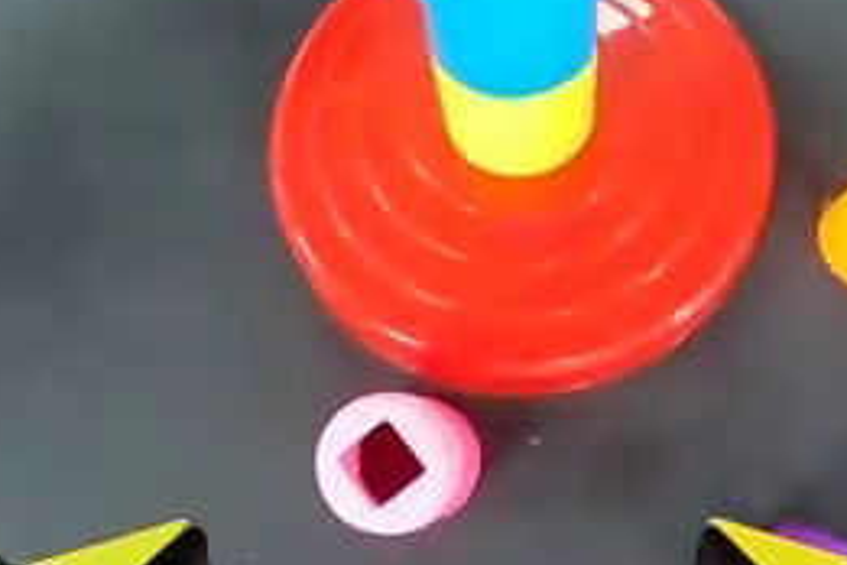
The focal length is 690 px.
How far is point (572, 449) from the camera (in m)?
0.209
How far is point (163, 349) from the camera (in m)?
0.231
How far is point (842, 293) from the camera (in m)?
0.209
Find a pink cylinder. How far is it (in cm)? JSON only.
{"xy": [400, 459], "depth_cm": 17.8}
